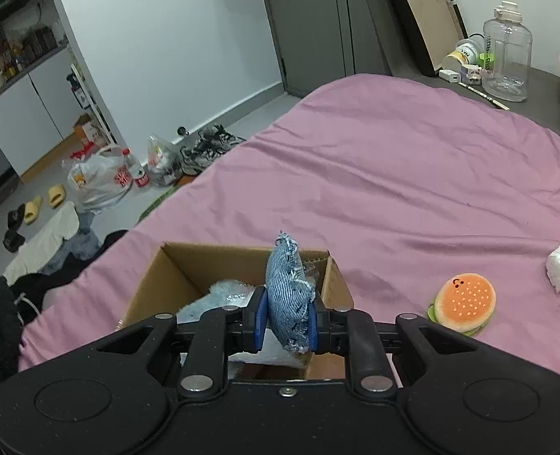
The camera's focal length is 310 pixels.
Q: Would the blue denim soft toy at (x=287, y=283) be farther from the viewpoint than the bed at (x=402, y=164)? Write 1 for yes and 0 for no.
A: 0
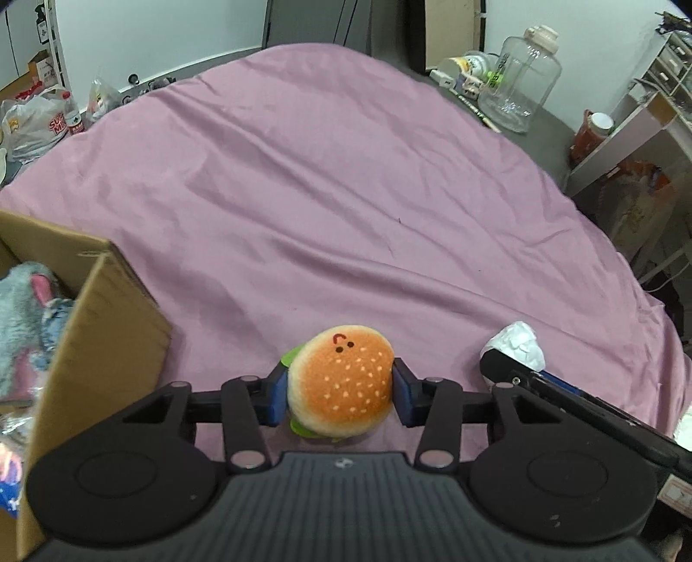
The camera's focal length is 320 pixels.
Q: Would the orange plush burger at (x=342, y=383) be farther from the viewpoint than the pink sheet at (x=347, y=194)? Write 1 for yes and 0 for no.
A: 0
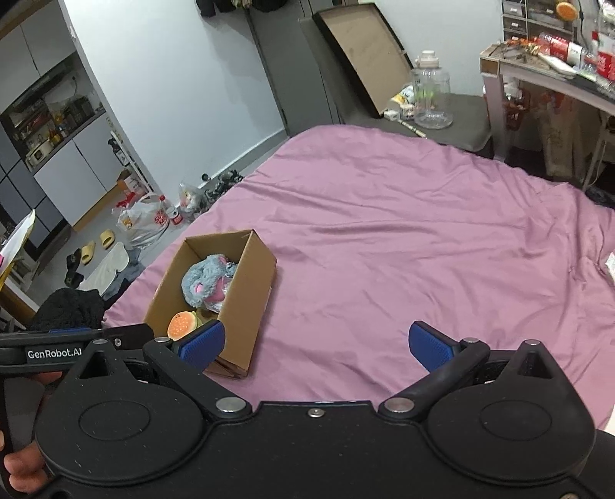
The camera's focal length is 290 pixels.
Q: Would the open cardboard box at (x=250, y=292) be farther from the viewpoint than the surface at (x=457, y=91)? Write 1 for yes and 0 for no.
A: 0
